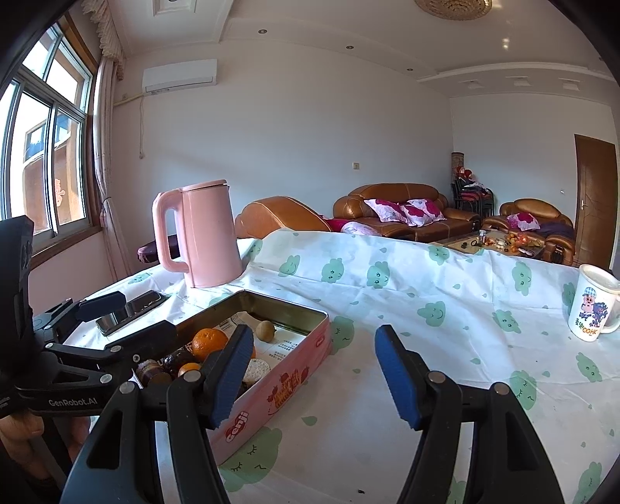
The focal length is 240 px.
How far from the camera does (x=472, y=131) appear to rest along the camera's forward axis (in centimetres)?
315.5

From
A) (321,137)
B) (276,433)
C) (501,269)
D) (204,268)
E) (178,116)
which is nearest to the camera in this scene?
(276,433)

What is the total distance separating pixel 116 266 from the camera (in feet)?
5.129

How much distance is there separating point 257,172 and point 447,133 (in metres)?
3.725

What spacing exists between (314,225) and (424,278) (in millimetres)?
1028

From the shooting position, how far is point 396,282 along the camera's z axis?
405mm

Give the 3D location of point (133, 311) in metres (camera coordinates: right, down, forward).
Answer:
(-0.338, 0.083, 0.350)

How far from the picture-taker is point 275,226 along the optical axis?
140.8 cm

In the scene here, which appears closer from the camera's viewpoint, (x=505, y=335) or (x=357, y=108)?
(x=505, y=335)

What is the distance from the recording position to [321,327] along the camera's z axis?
242 millimetres

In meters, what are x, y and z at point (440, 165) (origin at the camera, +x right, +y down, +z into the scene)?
(2.286, -1.835, 3.571)

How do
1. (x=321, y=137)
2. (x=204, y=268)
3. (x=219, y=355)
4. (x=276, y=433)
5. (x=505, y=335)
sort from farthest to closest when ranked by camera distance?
(x=321, y=137) > (x=204, y=268) > (x=505, y=335) > (x=276, y=433) > (x=219, y=355)

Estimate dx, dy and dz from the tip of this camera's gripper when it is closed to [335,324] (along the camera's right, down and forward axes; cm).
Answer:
(2.9, 4.0, 18.5)

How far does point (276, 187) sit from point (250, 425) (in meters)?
2.553

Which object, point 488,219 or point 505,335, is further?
point 488,219

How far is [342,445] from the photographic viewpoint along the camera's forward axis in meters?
0.151

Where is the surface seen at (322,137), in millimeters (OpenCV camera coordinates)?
(107, -1552, 2541)

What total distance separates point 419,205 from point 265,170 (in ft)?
6.410

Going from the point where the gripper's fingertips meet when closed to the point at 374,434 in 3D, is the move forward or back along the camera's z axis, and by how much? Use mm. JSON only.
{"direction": "forward", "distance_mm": 28}

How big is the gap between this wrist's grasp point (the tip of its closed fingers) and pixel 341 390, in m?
0.119

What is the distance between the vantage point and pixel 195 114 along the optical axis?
183.4cm

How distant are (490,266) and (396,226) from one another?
2.016 metres

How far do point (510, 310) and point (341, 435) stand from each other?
1.073 ft

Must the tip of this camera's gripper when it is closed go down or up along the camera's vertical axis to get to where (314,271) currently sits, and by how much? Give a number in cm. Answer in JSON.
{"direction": "up", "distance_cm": 2.8}

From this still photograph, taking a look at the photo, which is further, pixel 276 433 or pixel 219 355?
pixel 276 433

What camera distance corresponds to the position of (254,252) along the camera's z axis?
0.558 metres

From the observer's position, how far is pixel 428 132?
327.4cm
